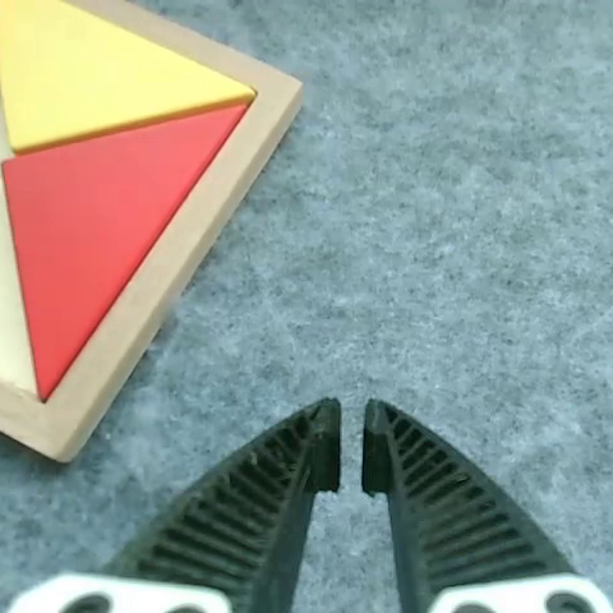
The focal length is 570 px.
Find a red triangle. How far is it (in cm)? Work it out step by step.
Pixel: (91, 203)
Opposite edges: (9, 159), (146, 254)
Span in the image = √((146 - 9)² + (254 - 159)²) = 167 px
Actual span ≈ 4.7 cm
Depth = focal length · actual span / span in the image = 570 · 4.7 / 167 = 16.0 cm
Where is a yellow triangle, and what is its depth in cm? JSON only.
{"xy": [79, 77], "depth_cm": 16.4}
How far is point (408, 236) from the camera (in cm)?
16.6
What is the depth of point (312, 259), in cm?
16.2
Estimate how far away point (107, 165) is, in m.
0.156
